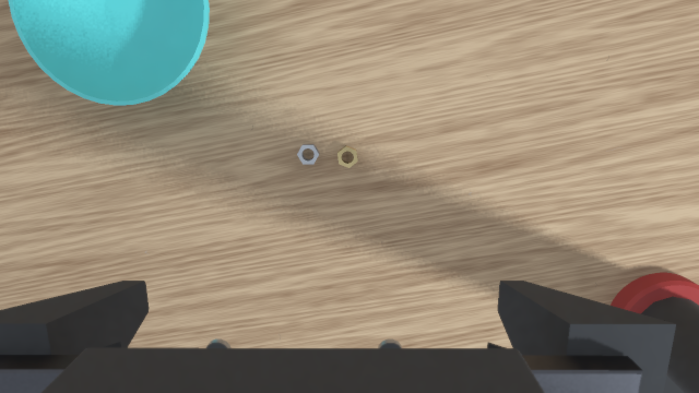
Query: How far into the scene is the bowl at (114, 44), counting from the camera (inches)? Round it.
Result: 14in
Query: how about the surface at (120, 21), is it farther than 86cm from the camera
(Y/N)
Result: N
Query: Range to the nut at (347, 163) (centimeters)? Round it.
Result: 38cm
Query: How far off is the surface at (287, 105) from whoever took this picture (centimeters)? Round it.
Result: 38cm
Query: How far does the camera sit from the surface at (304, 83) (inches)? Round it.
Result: 15in
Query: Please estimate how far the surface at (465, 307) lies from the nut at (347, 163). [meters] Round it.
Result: 0.17m
